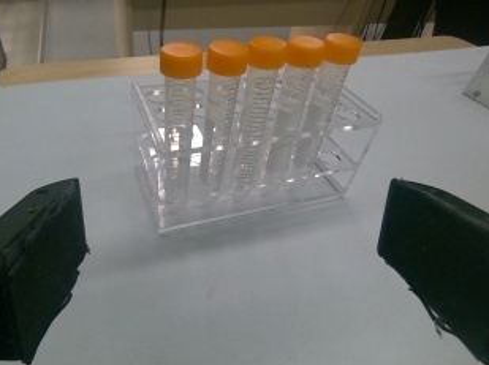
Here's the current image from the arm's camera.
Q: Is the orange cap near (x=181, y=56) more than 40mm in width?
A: No.
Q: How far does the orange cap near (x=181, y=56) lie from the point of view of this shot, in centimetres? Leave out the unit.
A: 16.2
